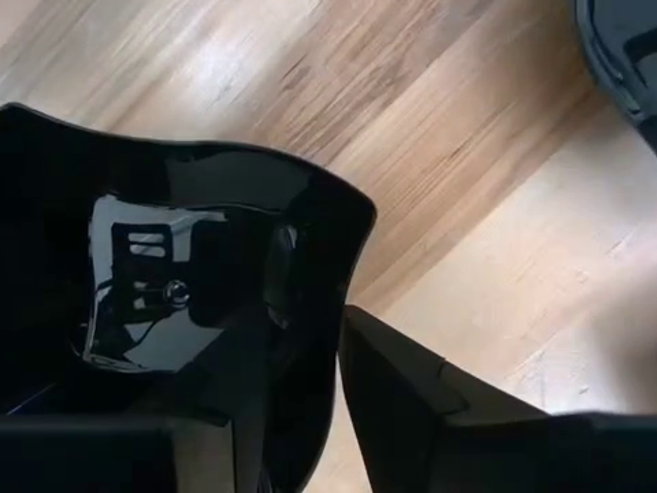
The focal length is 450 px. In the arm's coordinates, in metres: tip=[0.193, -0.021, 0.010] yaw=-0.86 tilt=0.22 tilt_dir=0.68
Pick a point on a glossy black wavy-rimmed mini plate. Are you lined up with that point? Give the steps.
Glossy black wavy-rimmed mini plate: at (141, 247)
Spot straight below the gripper: (300, 308)
Gap right in the image ≈ -0.045 m
Gap up in the image ≈ 0.018 m
Image right, in the arm's axes = (cos(yaw), sin(yaw)) = (cos(-0.86), sin(-0.86)) = (0.652, -0.758)
Image up, in the arm's axes = (-sin(yaw), cos(yaw)) = (0.758, 0.652)
Move = gap right × image right + gap up × image up = -0.045 × (0.652, -0.758) + 0.018 × (0.758, 0.652) = (-0.016, 0.046) m
New position = tip + move = (0.193, -0.021) + (-0.016, 0.046) = (0.177, 0.025) m
Length of the move = √((-0.016)² + 0.046²) = 0.049 m
Lined up (within 0.02 m)? 0.049 ≥ 0.02, so no
